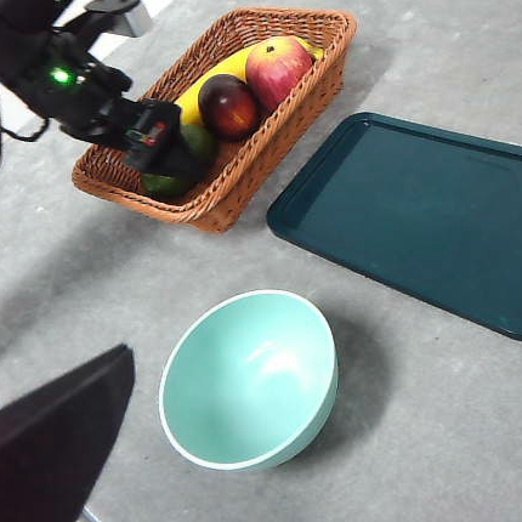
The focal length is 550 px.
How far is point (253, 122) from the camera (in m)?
0.553
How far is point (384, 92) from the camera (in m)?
0.573
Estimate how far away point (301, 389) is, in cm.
38.5
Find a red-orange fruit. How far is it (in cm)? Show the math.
Location: (278, 64)
Edge pixels: (253, 92), (297, 40)
Apparent size = √((297 - 253)² + (92 - 40)²) = 68 px
Physical size ≈ 6.7 cm
Depth = focal length · physical size / apparent size = 550 · 6.7 / 68 = 54.2 cm
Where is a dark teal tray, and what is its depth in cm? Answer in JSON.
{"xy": [453, 220], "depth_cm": 44.1}
